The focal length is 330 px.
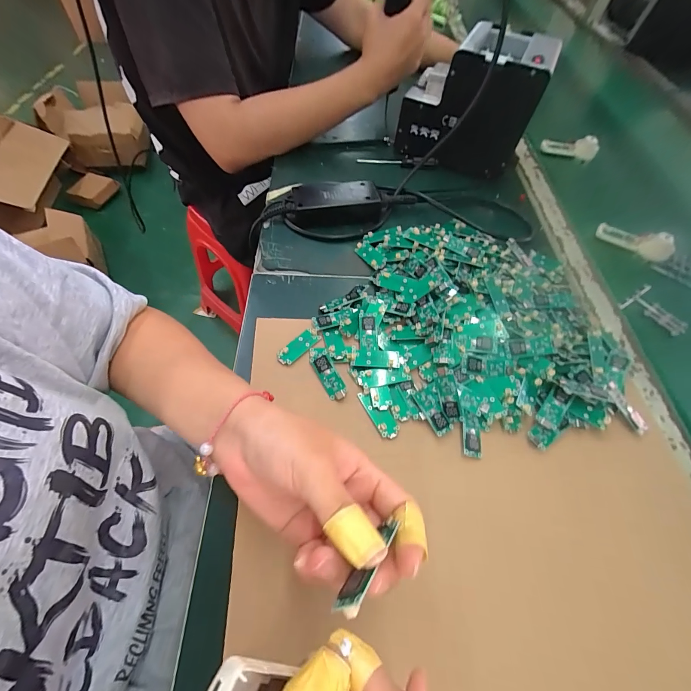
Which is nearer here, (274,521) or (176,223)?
(274,521)

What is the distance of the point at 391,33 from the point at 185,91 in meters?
0.400

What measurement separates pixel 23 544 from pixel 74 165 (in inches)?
73.11

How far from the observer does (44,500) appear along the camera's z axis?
0.169 meters

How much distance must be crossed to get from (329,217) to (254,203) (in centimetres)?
33.1

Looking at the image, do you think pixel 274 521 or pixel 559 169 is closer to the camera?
pixel 274 521

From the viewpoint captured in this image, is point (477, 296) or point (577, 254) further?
point (577, 254)

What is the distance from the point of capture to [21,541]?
0.159 metres

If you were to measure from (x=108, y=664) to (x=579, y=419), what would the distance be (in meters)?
0.424

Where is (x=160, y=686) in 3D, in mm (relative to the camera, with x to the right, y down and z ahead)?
(-145, 268, 248)

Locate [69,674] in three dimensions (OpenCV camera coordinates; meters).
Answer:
(-0.172, 0.206, 0.196)

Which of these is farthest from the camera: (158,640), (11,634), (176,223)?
(176,223)

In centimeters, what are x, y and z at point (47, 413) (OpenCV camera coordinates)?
(-17.1, 4.0, 18.3)

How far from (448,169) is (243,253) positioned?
1.596 ft

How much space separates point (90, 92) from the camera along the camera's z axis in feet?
5.077

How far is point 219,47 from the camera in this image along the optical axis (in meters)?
0.452

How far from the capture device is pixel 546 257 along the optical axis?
1.449ft

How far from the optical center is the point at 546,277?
422mm

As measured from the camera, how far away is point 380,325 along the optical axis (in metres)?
0.364

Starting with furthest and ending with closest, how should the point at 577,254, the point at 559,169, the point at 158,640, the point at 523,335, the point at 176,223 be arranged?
the point at 176,223, the point at 559,169, the point at 577,254, the point at 523,335, the point at 158,640

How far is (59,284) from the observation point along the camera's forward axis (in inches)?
8.92

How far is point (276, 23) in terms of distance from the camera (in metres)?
0.658

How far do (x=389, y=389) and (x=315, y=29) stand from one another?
0.799 m
